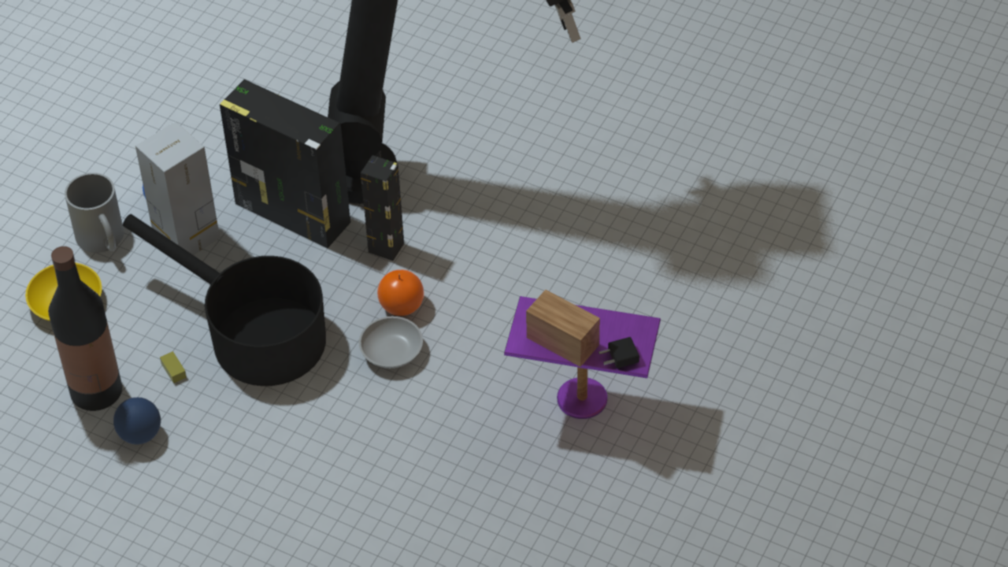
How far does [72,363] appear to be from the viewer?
3.306 metres

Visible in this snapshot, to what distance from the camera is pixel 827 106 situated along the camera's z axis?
374.6 centimetres

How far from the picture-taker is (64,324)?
324.3 centimetres

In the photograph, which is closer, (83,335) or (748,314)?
(83,335)

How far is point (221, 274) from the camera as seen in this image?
342.4cm

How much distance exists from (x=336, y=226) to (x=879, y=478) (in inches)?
35.39

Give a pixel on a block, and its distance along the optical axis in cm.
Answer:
(173, 367), 341.6 cm

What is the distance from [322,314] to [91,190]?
1.463ft

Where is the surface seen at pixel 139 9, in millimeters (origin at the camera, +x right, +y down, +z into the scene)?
(-604, -454, 3919)

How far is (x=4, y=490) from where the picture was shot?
3.303 meters

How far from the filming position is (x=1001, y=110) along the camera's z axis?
12.249 ft

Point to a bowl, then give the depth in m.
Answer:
(390, 342), 3.453 m

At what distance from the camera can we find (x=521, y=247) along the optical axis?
3.570 meters

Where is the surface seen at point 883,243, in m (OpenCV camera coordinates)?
(0.572, -0.060, 3.561)

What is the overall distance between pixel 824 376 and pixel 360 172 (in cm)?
77.4

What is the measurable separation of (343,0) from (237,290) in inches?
26.38

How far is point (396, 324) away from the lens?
3461mm

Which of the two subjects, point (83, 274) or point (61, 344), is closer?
point (61, 344)
